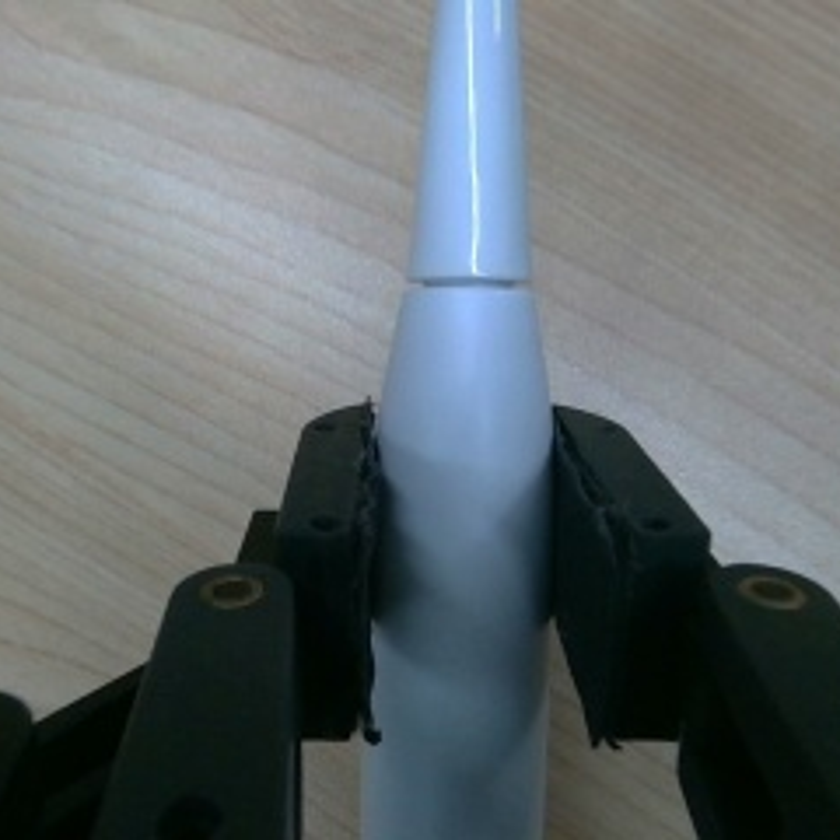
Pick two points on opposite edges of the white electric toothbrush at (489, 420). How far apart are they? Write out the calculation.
Actual size: about 2.1 cm
Edge pixels: (379, 418), (550, 422)
Size in pixels = sqrt((550 - 379)^2 + (422 - 418)^2) = 171 px
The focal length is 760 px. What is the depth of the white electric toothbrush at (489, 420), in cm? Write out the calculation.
Distance from the camera = focal length * actual size / size in pixels = 760 * 2.1 / 171 = 9.3 cm
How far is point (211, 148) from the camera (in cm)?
14.7
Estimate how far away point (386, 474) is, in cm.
9.2
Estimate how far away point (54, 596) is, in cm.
14.0
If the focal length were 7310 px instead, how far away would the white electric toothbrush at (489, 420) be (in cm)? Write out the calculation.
Distance from the camera = focal length * actual size / size in pixels = 7310 * 2.1 / 171 = 89.8 cm
